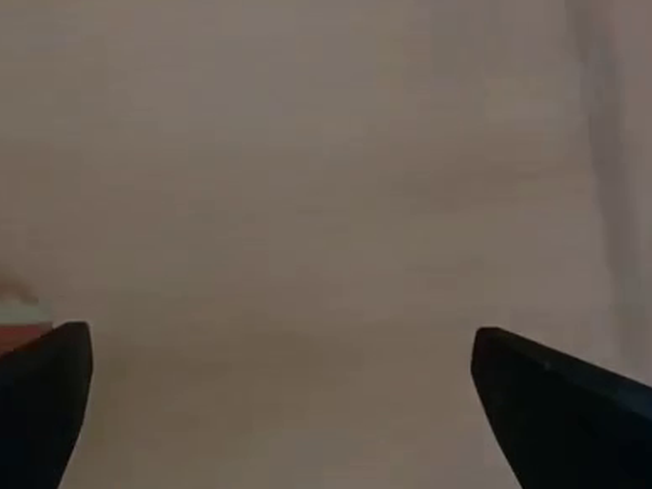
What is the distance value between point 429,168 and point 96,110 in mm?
94

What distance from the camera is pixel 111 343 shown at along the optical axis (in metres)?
0.135

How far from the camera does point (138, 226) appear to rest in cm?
14.0

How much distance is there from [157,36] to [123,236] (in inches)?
2.25

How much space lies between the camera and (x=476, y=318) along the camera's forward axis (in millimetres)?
159

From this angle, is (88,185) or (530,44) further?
(530,44)

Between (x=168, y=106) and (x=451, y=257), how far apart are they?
0.293ft

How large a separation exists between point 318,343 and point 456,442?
4.6 centimetres

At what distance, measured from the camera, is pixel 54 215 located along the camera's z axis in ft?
0.444

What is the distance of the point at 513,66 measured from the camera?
172 millimetres

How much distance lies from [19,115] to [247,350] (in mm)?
88

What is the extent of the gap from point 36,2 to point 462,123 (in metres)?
0.125

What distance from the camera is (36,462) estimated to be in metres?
0.076

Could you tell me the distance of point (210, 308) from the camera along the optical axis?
5.59 inches

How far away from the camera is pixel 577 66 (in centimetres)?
17.7

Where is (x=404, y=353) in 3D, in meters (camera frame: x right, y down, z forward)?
(0.021, 0.030, 0.152)

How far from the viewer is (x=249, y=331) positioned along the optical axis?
144 mm

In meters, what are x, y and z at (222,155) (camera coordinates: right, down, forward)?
(-0.029, -0.024, 0.148)

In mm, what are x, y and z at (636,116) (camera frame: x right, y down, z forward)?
(92, -38, 180)
